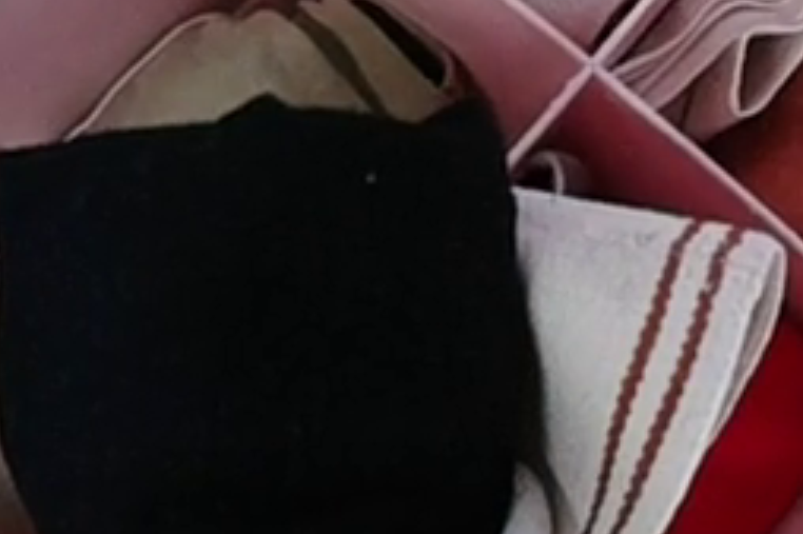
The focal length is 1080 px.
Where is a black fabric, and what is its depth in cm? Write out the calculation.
Location: (267, 364)
Edges: (24, 493), (540, 416)
Apparent size = sqrt((540 - 24)^2 + (493 - 416)^2) = 522 px
Actual size ≈ 4.4 cm
Depth = focal length * actual size / apparent size = 1080 * 4.4 / 522 = 9.1 cm
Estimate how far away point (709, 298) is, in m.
0.089
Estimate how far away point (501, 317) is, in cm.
8.9
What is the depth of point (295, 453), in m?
0.082
